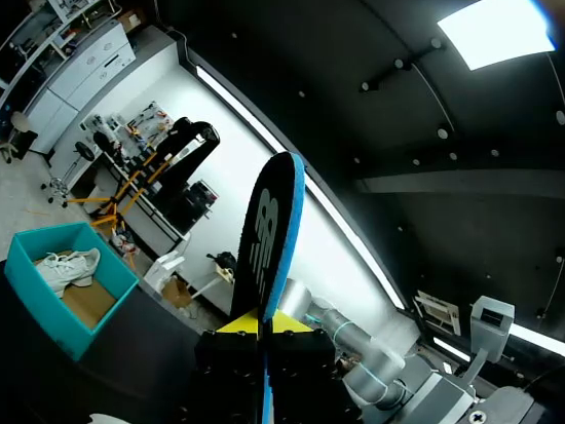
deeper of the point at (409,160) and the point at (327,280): The point at (327,280).
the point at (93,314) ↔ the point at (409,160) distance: 2.87 metres.
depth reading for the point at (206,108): 3.02 metres.
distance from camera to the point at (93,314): 0.41 metres.
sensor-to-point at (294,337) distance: 0.08 metres.
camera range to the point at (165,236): 2.83 metres.
